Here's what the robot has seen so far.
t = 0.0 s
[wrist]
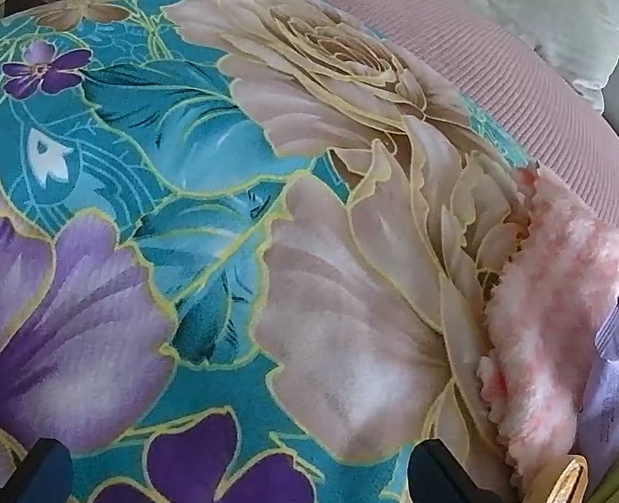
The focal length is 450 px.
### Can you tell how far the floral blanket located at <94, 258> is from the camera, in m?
0.138 m

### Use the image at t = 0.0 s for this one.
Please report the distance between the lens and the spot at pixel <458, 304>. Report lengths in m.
0.194 m

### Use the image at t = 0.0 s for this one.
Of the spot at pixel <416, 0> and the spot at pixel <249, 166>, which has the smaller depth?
the spot at pixel <249, 166>

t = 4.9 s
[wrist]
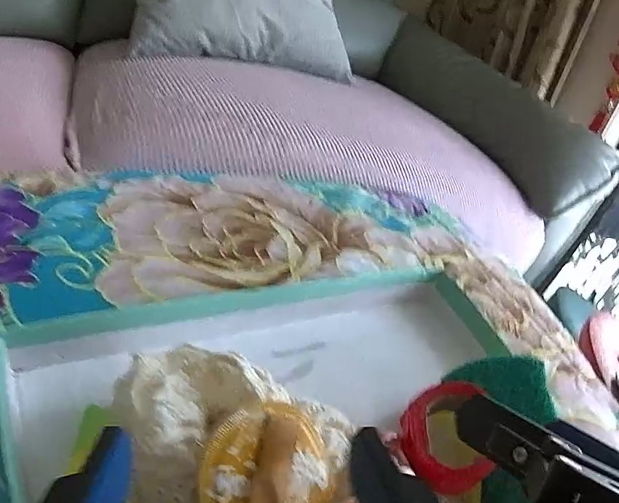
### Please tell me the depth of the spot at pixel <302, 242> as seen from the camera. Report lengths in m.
0.344 m

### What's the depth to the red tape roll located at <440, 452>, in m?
0.195 m

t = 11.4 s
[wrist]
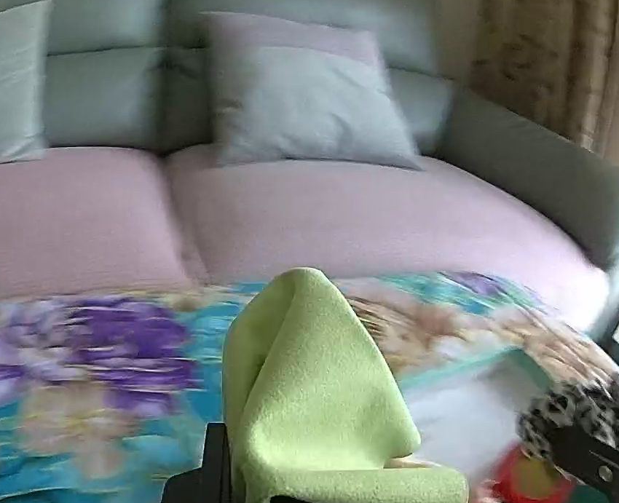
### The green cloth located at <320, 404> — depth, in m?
0.099 m

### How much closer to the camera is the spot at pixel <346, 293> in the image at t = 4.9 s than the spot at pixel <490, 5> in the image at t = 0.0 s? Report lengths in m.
0.341 m

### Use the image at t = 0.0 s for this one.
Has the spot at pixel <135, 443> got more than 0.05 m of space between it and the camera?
yep

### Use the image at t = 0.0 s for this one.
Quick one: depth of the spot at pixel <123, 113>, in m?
0.173 m

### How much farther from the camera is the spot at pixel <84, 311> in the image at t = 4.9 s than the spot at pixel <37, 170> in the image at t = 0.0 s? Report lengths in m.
0.076 m

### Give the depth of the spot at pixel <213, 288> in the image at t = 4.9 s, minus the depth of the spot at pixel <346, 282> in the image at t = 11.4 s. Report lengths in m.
-0.204 m

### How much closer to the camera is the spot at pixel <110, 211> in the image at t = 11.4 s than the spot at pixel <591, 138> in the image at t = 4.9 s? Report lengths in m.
0.239 m

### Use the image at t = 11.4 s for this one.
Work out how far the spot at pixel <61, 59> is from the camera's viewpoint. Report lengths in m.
0.797 m

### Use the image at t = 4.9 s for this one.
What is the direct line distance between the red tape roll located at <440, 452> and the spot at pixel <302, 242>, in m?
0.193 m

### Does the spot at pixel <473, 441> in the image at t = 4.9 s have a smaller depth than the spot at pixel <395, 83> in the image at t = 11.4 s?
yep

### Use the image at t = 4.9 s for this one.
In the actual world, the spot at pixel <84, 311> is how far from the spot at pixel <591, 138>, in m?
0.954 m

